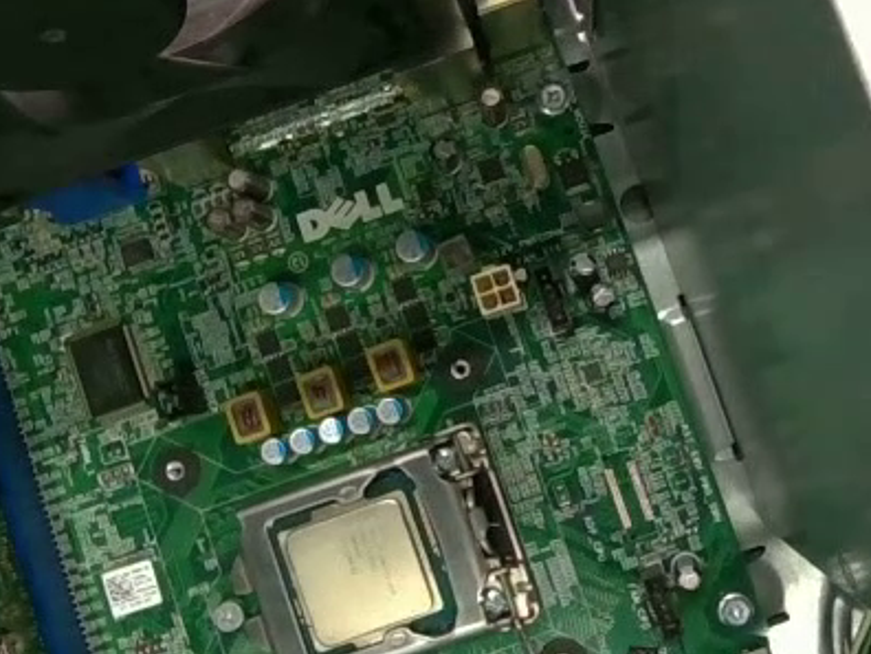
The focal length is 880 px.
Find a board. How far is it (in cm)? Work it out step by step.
Pixel: (221, 311)
Endpoints: (58, 532), (666, 343)
Size in the image = √((666 − 58)² + (532 − 343)²) = 637 px
Real size ≈ 15.8 cm
Depth = focal length × real size ÷ size in the image = 880 × 15.8 ÷ 637 = 21.8 cm
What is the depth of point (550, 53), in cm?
21.8
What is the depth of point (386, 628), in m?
0.207
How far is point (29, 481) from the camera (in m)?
0.213
